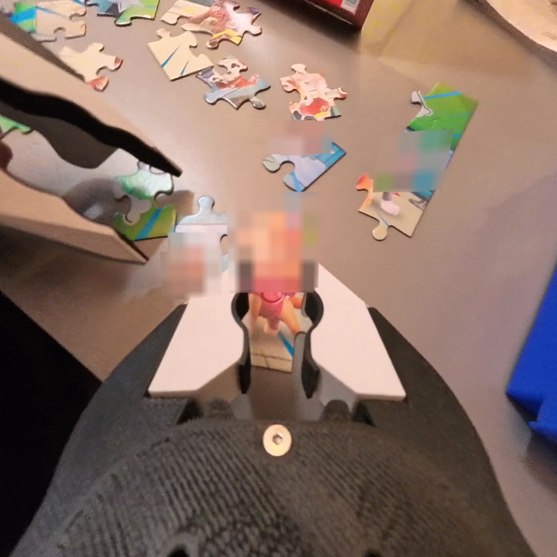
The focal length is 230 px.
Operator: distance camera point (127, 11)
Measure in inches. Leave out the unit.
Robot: 9.6
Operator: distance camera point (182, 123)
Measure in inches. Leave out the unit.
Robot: 8.1
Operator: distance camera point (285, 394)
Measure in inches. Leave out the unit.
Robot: 5.7
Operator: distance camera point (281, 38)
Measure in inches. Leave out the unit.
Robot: 9.6
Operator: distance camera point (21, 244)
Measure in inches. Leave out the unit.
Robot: 6.6
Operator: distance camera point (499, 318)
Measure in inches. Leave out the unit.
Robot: 6.4
